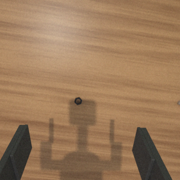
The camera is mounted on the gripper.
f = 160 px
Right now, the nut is 0.104 meters from the gripper tips.
